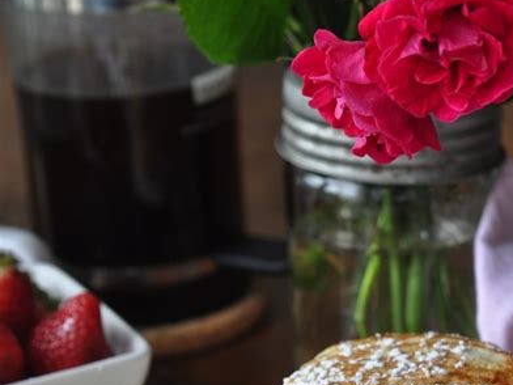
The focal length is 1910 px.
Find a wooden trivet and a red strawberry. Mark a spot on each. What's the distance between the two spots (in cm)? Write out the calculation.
Wooden trivet: at (206, 328), depth ~ 86.8 cm
Red strawberry: at (68, 337), depth ~ 71.5 cm
Difference across the image ~ 4.4 cm
Depth difference = 86.8 - 71.5 = 15.3 cm
Distance = sqrt(difference across the image**2 + depth difference**2) = sqrt(4.4**2 + 15.3**2) = 15.9 cm
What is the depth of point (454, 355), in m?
0.647
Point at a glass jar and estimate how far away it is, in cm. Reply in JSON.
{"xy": [382, 228], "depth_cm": 74.1}
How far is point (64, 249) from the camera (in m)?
0.867
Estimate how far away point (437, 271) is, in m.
0.752
